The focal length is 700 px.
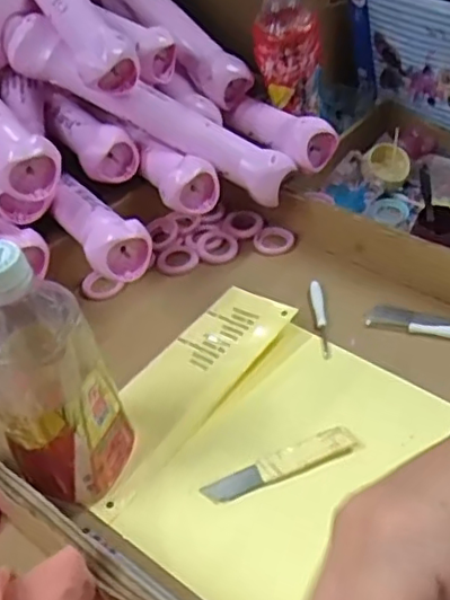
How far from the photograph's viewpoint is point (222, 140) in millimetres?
602

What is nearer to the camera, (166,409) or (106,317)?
(166,409)

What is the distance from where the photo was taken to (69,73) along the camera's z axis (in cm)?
58.0

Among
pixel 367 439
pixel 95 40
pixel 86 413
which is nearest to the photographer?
pixel 86 413

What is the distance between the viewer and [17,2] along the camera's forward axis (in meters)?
0.593

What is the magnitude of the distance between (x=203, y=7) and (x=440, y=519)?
2.383 feet

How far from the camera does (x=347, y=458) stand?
467 millimetres

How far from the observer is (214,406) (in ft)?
1.674

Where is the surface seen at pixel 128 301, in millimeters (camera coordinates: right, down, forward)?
(-83, 1, 613)

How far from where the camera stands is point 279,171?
589mm

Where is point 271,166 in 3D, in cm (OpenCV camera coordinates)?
(3.9, -11.3, 58.7)

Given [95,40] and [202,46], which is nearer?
[95,40]

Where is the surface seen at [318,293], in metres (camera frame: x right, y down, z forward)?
(0.078, -0.005, 0.578)

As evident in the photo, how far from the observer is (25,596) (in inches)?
14.10

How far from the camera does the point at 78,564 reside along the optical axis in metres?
0.368

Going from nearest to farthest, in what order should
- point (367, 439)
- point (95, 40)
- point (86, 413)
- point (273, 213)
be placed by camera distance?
1. point (86, 413)
2. point (367, 439)
3. point (95, 40)
4. point (273, 213)

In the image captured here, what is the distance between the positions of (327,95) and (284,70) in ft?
0.452

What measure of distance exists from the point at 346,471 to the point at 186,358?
150 millimetres

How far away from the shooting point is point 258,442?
1.597ft

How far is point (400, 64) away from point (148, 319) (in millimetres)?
351

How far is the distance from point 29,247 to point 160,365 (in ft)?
0.441

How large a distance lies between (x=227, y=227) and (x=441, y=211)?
7.69 inches

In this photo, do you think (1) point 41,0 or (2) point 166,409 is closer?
(2) point 166,409
